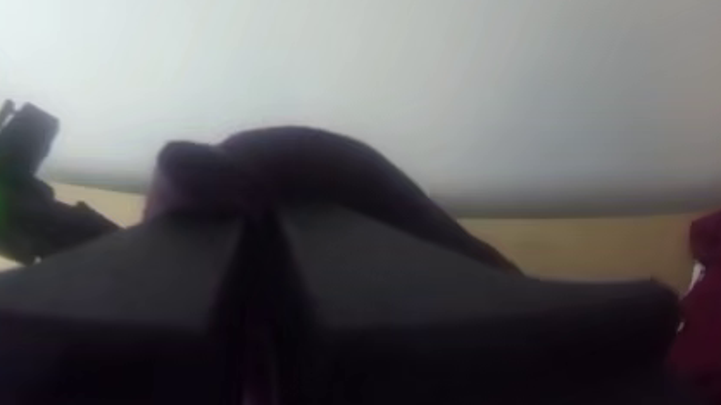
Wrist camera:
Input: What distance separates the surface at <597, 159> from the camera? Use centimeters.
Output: Roughly 69.8 centimeters.
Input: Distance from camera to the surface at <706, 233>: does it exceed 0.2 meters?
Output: Yes.
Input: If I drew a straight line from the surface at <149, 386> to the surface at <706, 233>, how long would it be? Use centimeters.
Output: Roughly 61.3 centimeters.
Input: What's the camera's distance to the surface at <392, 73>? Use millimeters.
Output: Roughly 690 millimeters.
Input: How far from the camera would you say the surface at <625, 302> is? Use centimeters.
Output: Roughly 4.5 centimeters.
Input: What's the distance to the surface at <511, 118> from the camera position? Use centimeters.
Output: Roughly 68.9 centimeters.
